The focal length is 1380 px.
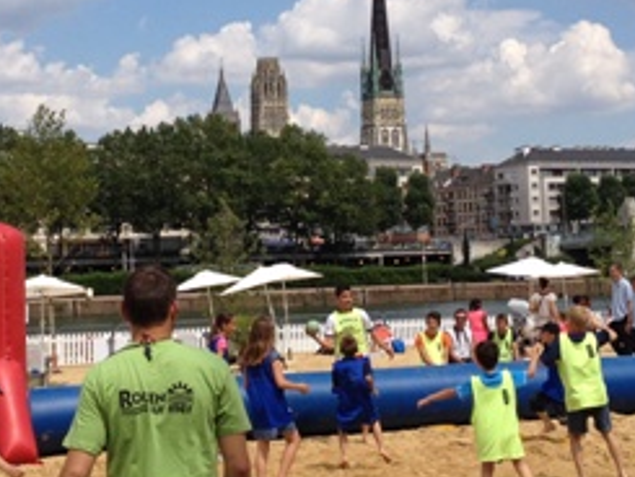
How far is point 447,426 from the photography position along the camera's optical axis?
16.4 metres

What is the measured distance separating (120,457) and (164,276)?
629mm

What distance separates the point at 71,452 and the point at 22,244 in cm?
981

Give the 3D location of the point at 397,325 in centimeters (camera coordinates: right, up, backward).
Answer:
(186, -202, -3257)

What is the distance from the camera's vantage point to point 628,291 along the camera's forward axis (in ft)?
73.2

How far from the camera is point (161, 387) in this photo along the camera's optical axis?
4710 mm

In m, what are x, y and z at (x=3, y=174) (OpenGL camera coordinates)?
(-17.74, 3.57, -77.29)

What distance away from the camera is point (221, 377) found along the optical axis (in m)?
4.76

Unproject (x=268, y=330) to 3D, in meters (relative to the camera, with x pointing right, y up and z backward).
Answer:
(-0.44, -0.82, -12.36)

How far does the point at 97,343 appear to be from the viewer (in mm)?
29407

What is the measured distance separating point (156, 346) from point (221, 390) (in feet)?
0.89

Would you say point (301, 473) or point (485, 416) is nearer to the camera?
point (485, 416)

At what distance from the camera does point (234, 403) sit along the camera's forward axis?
479 centimetres

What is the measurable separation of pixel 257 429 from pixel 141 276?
7.76m

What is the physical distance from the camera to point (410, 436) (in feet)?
51.8

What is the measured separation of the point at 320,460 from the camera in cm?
1463

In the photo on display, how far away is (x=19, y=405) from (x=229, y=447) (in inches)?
370

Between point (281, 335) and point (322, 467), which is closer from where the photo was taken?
point (322, 467)

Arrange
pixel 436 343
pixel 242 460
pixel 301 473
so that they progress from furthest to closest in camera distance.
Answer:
pixel 436 343, pixel 301 473, pixel 242 460

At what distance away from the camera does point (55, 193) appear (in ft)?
251

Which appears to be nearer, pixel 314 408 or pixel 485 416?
pixel 485 416

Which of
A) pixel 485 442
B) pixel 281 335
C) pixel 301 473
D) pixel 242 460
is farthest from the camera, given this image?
pixel 281 335

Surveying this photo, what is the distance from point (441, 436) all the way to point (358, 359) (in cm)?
255
